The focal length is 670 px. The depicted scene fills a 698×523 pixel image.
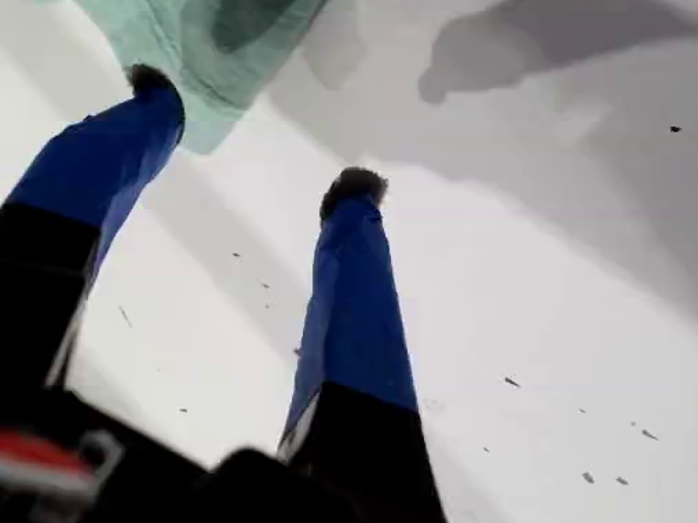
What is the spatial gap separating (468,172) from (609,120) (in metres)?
0.037

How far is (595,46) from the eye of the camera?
5.71 inches

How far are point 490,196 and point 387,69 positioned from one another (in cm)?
4.2

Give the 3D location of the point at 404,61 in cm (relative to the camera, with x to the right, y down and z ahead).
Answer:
(1.4, -5.0, 16.8)

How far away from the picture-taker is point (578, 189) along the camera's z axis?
0.164 m

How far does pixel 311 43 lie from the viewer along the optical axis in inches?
7.04

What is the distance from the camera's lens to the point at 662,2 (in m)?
0.135

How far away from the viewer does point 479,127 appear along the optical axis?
0.550 ft

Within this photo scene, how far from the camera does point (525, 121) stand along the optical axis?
6.35 inches

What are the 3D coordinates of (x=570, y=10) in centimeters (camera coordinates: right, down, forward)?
(4.7, -5.3, 14.4)

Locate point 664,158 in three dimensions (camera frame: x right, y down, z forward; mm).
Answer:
(69, -22, 151)

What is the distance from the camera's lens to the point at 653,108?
0.480 ft

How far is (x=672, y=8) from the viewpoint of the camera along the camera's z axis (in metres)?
0.135

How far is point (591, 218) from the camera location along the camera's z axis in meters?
0.167

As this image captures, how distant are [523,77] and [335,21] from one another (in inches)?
1.98
